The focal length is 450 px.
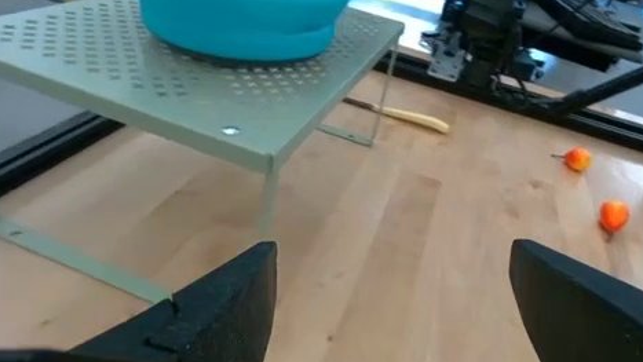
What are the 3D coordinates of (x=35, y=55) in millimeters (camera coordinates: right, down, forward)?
(-171, -75, 275)

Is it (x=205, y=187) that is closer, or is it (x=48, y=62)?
(x=48, y=62)

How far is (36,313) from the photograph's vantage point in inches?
12.08

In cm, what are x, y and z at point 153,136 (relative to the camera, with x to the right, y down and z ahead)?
(-18.2, -4.8, 49.8)

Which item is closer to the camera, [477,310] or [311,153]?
[477,310]

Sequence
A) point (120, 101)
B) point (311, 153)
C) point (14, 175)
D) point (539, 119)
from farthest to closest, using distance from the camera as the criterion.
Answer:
point (539, 119) → point (311, 153) → point (14, 175) → point (120, 101)

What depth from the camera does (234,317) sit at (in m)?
0.079

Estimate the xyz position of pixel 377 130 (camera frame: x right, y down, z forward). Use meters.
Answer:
(0.077, -0.069, 0.596)

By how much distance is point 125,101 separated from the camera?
24.8 cm

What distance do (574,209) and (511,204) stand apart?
0.084 metres

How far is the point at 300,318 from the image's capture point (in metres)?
0.334

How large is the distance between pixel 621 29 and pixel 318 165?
3.025 feet

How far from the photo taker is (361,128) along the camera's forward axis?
1.938 feet

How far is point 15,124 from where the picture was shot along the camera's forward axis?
190.6cm

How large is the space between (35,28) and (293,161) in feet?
0.878

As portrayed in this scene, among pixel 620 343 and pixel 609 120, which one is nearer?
pixel 620 343

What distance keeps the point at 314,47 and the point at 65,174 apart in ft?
0.887

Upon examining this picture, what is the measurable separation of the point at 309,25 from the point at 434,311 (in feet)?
0.789

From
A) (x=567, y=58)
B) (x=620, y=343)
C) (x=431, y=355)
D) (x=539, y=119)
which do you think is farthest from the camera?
(x=567, y=58)

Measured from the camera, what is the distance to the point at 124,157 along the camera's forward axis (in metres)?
0.460

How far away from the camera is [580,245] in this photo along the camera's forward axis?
1.502 feet

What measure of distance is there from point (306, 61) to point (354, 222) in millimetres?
169

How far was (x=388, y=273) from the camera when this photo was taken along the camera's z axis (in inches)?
15.17
